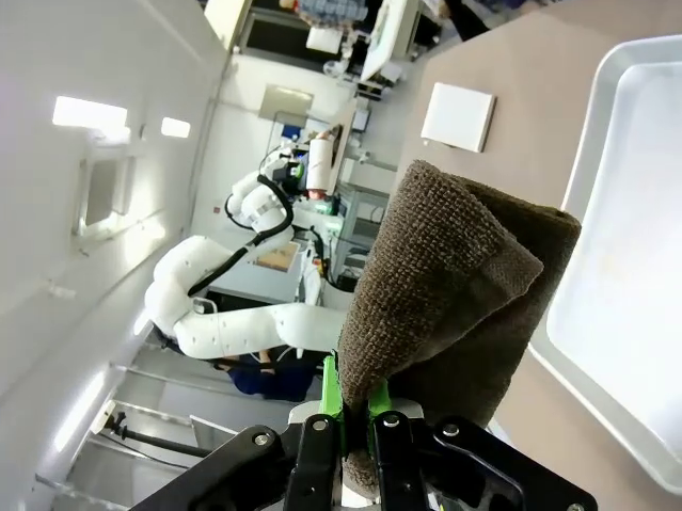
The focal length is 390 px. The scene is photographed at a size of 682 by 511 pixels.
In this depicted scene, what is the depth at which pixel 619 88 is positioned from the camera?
0.322 meters

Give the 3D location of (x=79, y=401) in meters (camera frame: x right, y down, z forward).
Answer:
(-2.240, 1.239, 2.643)

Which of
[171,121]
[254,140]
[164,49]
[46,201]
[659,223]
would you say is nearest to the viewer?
[659,223]

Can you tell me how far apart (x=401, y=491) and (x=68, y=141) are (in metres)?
2.826

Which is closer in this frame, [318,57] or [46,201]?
[46,201]

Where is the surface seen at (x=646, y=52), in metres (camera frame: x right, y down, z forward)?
(0.311, -0.209, 0.268)

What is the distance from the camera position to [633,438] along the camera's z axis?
225mm

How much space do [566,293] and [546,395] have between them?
0.371ft

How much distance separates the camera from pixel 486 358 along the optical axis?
0.130m

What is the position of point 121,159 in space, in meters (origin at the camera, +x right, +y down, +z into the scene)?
(-1.888, -0.834, 2.925)

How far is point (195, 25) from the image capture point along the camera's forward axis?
370.2cm

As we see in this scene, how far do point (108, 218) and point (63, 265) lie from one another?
73.6 cm

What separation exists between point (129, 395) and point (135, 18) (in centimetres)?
347.6

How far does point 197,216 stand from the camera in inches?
220.82

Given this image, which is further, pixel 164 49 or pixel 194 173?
pixel 194 173

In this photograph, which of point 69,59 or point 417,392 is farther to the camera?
point 69,59

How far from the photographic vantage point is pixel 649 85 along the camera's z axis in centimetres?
27.9

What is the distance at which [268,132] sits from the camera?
5.618 m

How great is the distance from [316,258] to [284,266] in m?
0.793

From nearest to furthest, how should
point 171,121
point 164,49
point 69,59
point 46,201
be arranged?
point 69,59 < point 46,201 < point 164,49 < point 171,121

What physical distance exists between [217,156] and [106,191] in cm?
290.7

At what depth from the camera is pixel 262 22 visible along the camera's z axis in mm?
5067

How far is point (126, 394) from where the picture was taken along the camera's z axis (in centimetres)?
337.0
